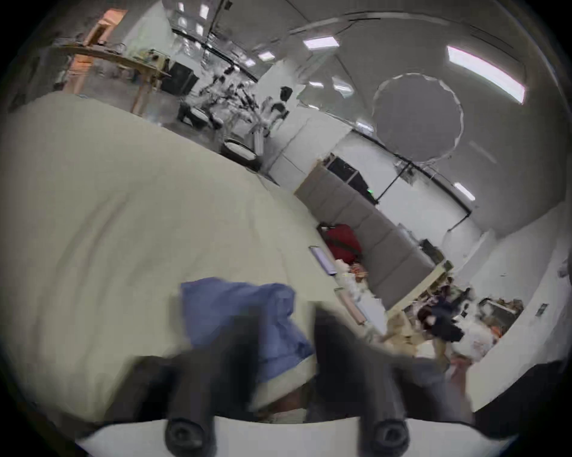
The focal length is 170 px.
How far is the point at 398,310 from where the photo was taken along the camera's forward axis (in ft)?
2.307

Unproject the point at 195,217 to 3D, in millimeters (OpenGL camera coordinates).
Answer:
(-227, 27, -392)

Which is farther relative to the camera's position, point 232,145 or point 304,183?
point 232,145

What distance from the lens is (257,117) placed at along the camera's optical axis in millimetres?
2017

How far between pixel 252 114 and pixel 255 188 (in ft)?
6.189

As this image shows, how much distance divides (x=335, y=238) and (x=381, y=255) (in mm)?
278

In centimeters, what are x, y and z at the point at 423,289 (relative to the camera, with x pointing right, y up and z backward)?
(68.7, -30.4, -63.9)

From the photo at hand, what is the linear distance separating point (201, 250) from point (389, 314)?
909 mm

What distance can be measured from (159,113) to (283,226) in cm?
364.4

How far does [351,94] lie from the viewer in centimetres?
602.7

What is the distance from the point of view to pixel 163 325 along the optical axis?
16.9cm

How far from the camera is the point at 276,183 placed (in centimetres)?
333.7

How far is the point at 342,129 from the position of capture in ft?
8.440

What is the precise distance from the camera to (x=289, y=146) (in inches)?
128.74

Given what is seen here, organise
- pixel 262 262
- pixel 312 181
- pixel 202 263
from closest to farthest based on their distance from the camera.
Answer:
pixel 202 263, pixel 262 262, pixel 312 181

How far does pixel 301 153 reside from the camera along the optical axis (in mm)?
3052

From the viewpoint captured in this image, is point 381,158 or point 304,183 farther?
point 381,158

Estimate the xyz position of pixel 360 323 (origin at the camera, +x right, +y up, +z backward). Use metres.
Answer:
(0.263, -0.334, -0.507)

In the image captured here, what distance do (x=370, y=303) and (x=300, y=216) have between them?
0.629 metres

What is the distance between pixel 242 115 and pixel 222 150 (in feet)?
5.520

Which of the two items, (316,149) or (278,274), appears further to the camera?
(316,149)

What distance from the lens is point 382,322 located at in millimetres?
607

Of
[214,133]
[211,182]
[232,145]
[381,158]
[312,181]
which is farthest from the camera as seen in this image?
[381,158]
